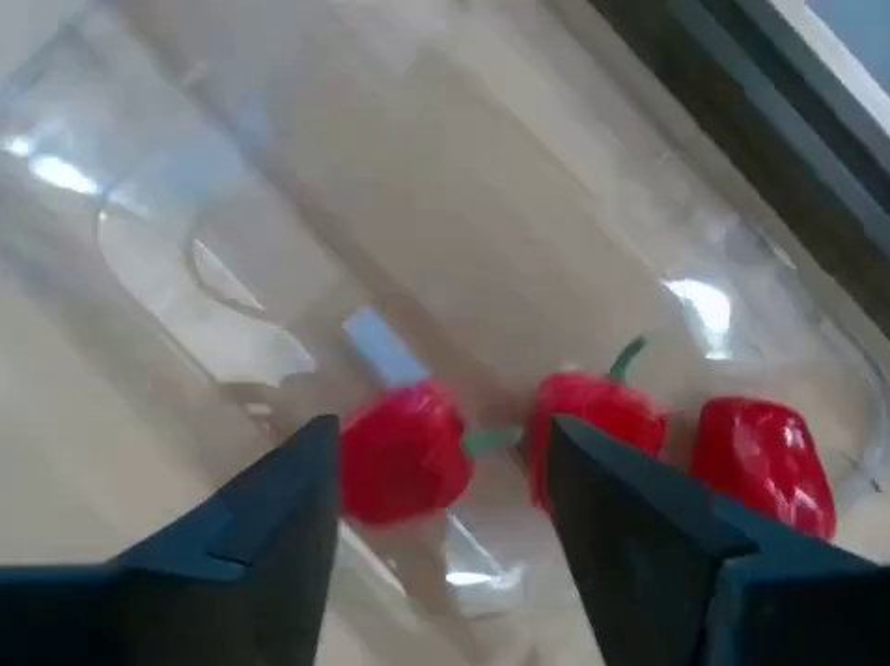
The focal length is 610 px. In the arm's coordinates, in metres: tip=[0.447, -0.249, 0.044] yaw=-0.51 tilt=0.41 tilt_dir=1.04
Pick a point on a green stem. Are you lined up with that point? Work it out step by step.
Green stem: at (637, 344)
Going straight down, the gripper lands at: (444, 428)
Offset right in the picture ≈ 0.052 m
Offset up in the picture ≈ 0.019 m
Picture right, in the arm's axes = (cos(yaw), sin(yaw)) = (cos(-0.51), sin(-0.51)) = (0.873, -0.488)
Picture up, in the arm's axes = (-sin(yaw), cos(yaw)) = (0.488, 0.873)
Move = offset right × picture right + offset up × picture up = 0.052 × (0.873, -0.488) + 0.019 × (0.488, 0.873) = (0.055, -0.009) m
New position = tip + move = (0.447, -0.249) + (0.055, -0.009) = (0.502, -0.258) m
Length of the move = √(0.055² + (-0.009)²) = 0.056 m
Lined up (within 0.02 m)? 0.056 ≥ 0.02, so no
